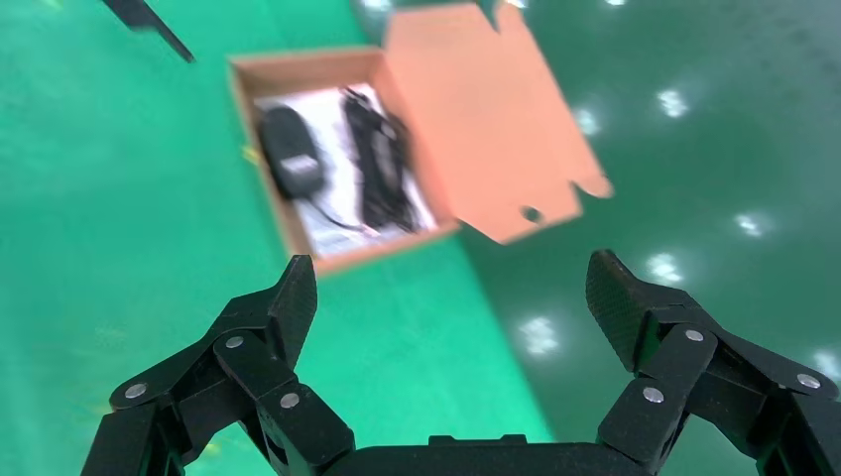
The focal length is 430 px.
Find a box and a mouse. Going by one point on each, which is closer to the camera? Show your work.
Box: pixel (456, 73), depth ≈ 52.9 cm
Mouse: pixel (296, 166), depth ≈ 45.7 cm
Compare the depths: 45.7 < 52.9
Closer: mouse
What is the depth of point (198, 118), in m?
0.459
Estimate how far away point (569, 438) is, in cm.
49.8
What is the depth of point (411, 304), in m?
0.481
